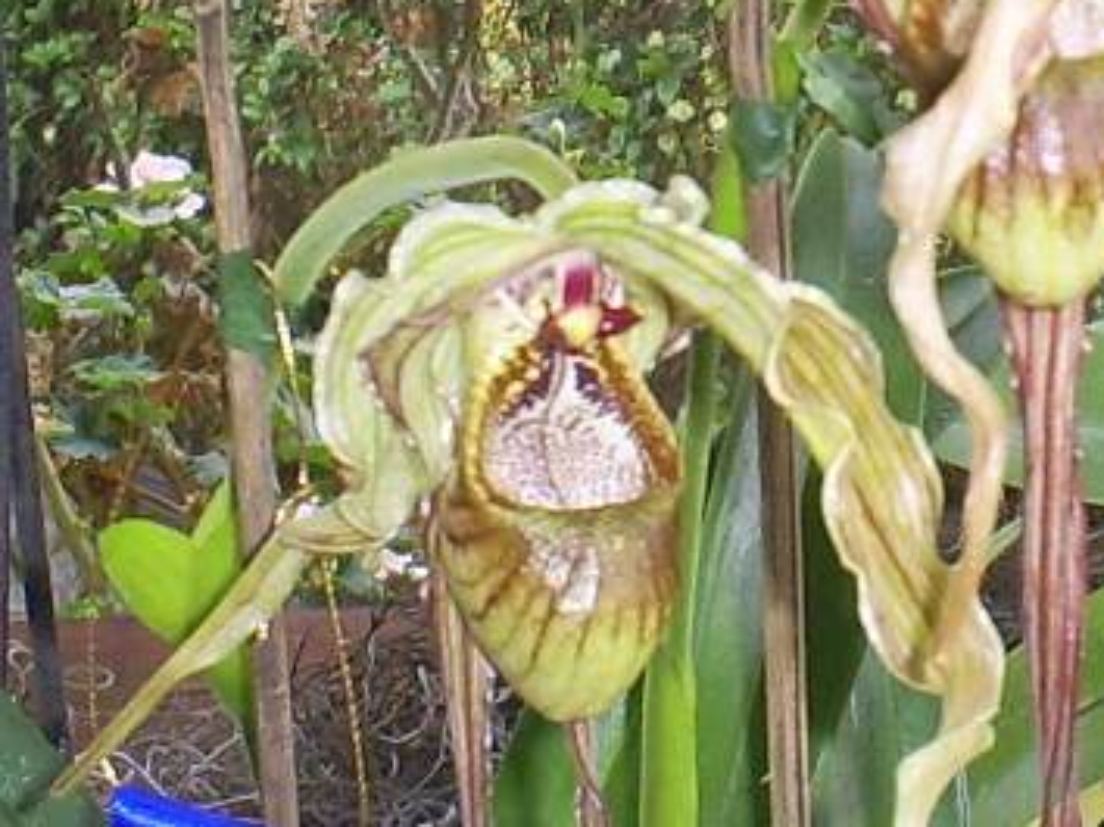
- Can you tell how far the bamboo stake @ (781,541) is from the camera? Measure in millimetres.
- 667 millimeters.
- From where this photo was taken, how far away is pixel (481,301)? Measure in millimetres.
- 603 millimeters.
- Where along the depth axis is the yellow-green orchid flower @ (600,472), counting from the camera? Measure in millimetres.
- 613 millimeters.
